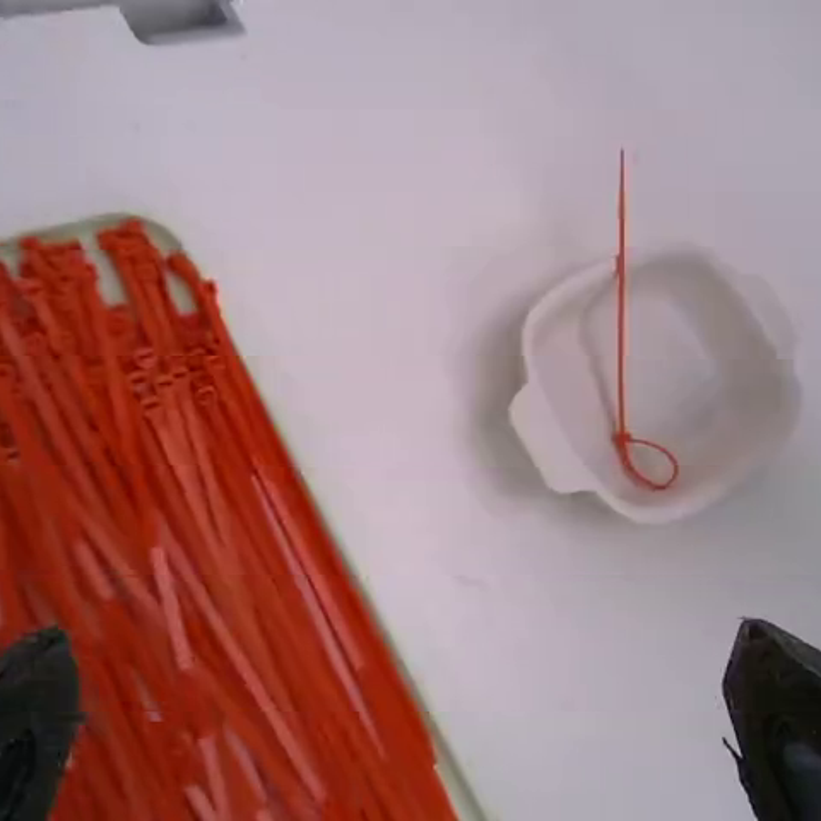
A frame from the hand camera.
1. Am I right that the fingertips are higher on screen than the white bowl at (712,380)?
no
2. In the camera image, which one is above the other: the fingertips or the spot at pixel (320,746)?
the fingertips
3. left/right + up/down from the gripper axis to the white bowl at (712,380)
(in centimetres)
21 cm right / 10 cm down
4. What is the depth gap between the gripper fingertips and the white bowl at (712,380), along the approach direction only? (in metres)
approximately 0.34 m
